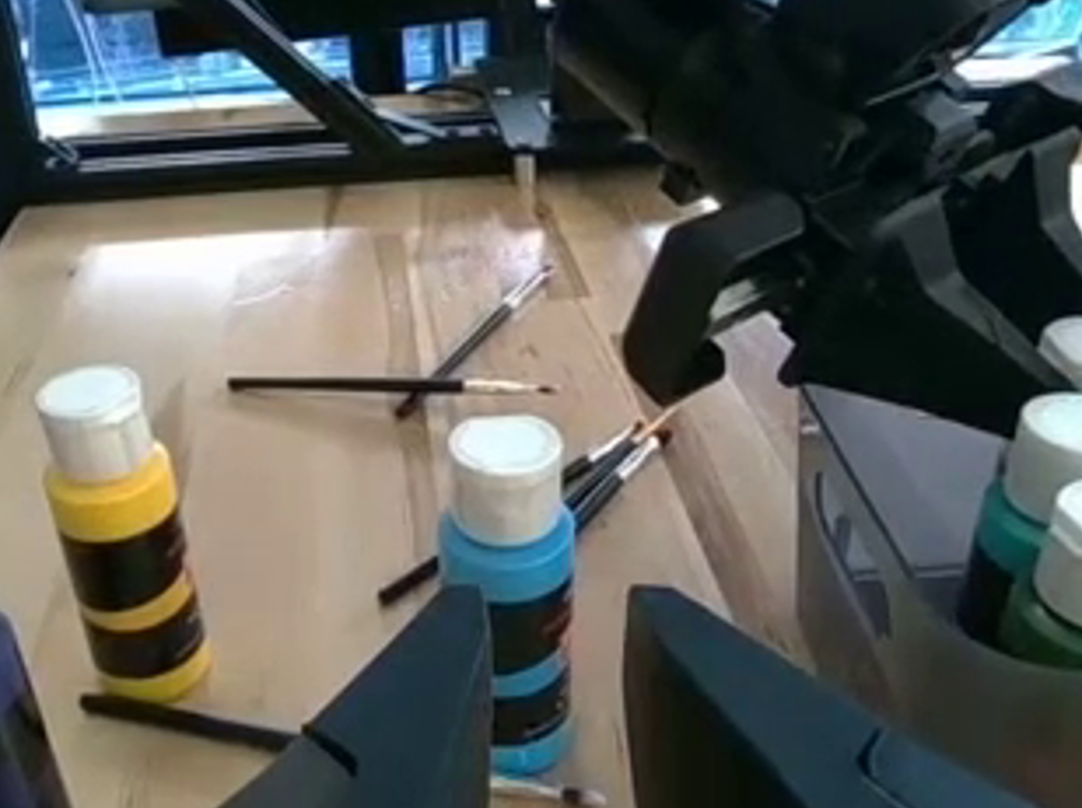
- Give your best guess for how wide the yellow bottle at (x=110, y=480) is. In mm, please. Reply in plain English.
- Width-wise, the yellow bottle at (x=110, y=480) comes in at 31 mm.
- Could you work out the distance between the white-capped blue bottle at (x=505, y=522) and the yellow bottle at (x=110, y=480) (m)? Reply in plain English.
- A straight line from the white-capped blue bottle at (x=505, y=522) to the yellow bottle at (x=110, y=480) would be 0.107 m long.
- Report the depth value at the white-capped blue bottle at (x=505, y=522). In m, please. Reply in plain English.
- The range from the camera to the white-capped blue bottle at (x=505, y=522) is 0.265 m.
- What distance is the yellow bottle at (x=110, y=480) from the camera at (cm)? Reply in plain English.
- The distance from the camera to the yellow bottle at (x=110, y=480) is 29.6 cm.
